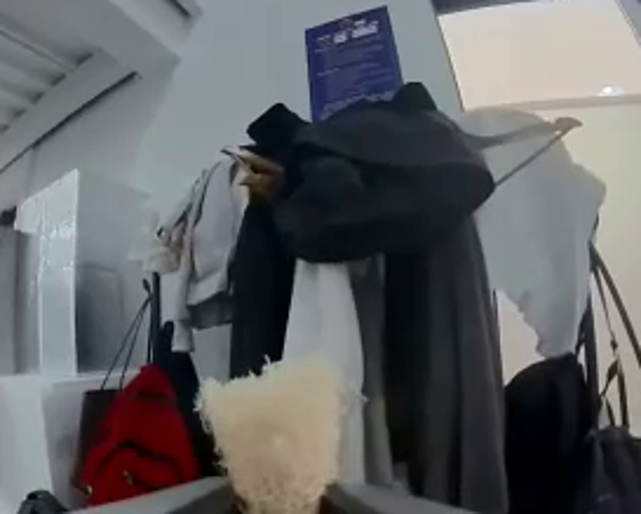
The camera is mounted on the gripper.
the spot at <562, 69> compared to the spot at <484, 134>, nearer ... spot at <484, 134>
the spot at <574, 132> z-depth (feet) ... 4
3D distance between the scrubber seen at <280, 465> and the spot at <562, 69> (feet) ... 6
